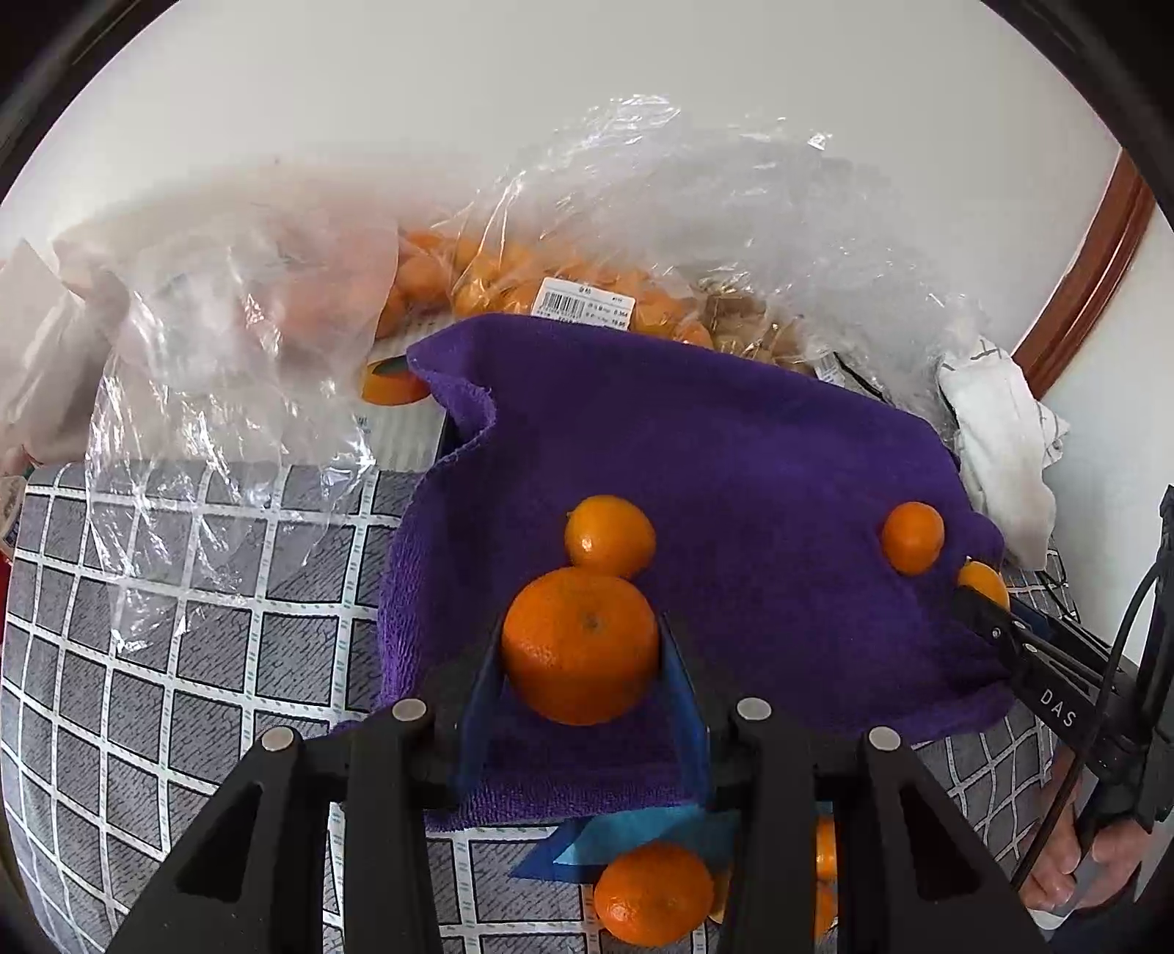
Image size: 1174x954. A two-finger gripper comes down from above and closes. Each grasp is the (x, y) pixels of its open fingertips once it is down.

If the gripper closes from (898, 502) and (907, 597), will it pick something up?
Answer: Yes

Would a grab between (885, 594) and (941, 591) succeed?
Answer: No

